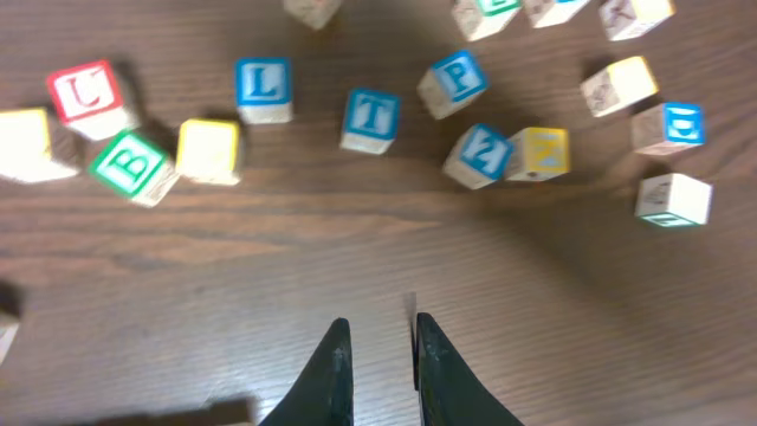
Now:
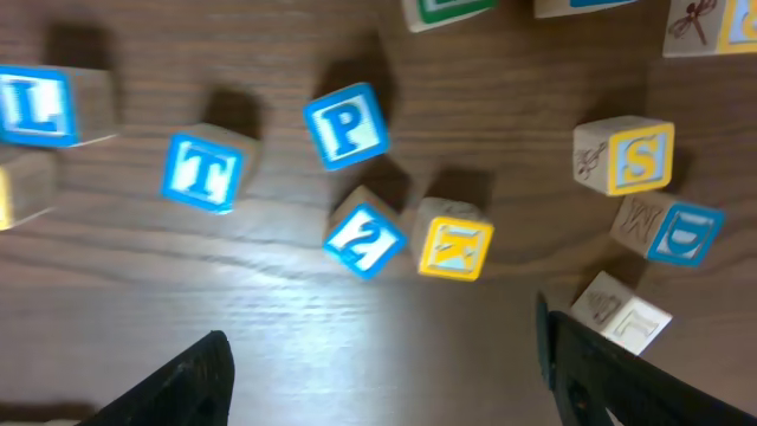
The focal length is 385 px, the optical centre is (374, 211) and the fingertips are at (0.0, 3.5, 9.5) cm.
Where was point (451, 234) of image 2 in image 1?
[540, 139]
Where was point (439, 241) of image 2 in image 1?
[533, 146]
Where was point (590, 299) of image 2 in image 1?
[646, 198]
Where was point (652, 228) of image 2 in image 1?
[659, 124]
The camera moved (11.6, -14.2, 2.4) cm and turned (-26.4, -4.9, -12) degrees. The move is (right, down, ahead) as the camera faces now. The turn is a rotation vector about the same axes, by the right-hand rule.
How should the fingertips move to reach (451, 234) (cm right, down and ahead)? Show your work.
In image 1: (540, 139)
Lens distortion: small
With the camera's turn undone = (540, 139) rotated by (26.4, 4.9, 12) degrees = (657, -32)
Parallax in y = -32 − 234 = -266 px
Pixels from centre = -32 − 211 = -243 px
Depth = (focal length × move down − pixels from centre × move ahead) / parallax = (385 × (-14.2) − (-243) × 2.4) / (-266) = (-5467 − (-583.2)) / (-266) = -4883.8 / (-266) = 18.4 cm
Right of the camera = (x − centre x) × depth / focal length = (451 − 374) × 18.4 / 385 = 3.7 cm
Down from the camera = (y − centre y) × depth / focal length = (234 − 211) × 18.4 / 385 = 1.1 cm
Offset = (right, down, depth) − fingertips = (3.7, 1.1, 18.4) − (0.0, 3.5, 9.5) = (3.7, -2.4, 8.9) cm
Between the fingers? no
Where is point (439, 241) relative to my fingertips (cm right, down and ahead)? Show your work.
In image 1: (533, 146)
Lens distortion: small
With the camera's turn undone = (533, 146) rotated by (26.4, 4.9, 12) degrees = (644, -24)
Parallax in y = -24 − 241 = -265 px
Pixels from centre = -24 − 211 = -235 px
Depth = (focal length × move down − pixels from centre × move ahead) / parallax = (385 × (-14.2) − (-235) × 2.4) / (-265) = (-5467 − (-564)) / (-265) = -4903 / (-265) = 18.5 cm
Right of the camera = (x − centre x) × depth / focal length = (439 − 374) × 18.5 / 385 = 3.1 cm
Down from the camera = (y − centre y) × depth / focal length = (241 − 211) × 18.5 / 385 = 1.4 cm
Offset = (right, down, depth) − fingertips = (3.1, 1.4, 18.5) − (0.0, 3.5, 9.5) = (3.1, -2.1, 9.0) cm
Between the fingers? no
